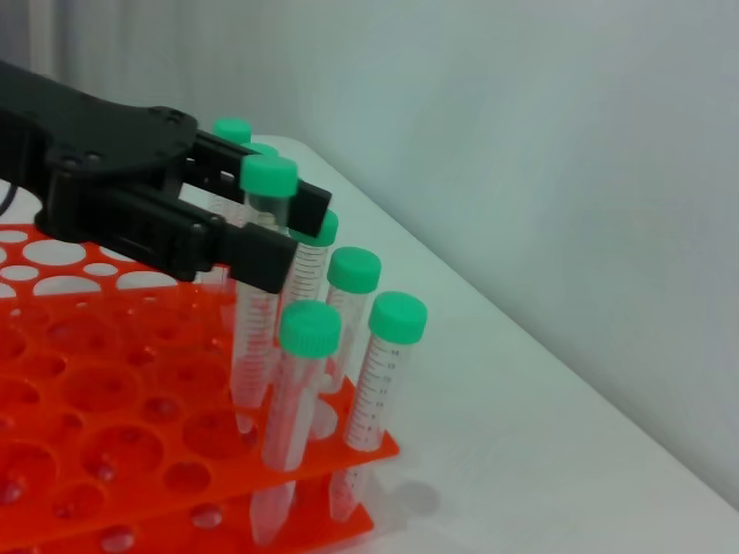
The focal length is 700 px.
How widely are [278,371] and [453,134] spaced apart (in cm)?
35.5

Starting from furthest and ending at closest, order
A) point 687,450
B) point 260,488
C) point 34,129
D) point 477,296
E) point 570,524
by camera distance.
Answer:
point 477,296 > point 687,450 > point 570,524 > point 260,488 > point 34,129

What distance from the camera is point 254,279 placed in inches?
8.41

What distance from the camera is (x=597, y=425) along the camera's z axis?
1.408ft

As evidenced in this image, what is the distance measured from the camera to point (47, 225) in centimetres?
20.3

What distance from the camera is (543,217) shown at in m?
0.494

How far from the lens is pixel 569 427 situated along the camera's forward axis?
1.376 ft

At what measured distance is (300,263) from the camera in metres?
0.312

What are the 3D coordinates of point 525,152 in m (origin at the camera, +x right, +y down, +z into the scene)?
(0.106, -0.090, 0.498)

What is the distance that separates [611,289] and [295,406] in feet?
0.921

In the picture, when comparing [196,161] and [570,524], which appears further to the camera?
[570,524]

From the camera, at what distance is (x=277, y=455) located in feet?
0.843

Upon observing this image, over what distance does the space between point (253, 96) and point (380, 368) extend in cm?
60.1

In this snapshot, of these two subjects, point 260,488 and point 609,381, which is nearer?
point 260,488

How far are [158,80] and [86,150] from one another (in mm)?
871

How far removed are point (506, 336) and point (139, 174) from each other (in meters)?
0.336

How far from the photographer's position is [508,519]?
0.341m

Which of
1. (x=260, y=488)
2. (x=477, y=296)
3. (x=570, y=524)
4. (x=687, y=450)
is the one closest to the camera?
(x=260, y=488)

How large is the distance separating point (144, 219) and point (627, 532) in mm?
287

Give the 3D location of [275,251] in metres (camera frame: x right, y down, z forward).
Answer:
(-0.030, -0.008, 0.208)

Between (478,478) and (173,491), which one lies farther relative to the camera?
(478,478)

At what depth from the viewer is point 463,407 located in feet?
1.339

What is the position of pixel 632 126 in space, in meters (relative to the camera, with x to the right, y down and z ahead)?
(0.156, -0.093, 0.432)
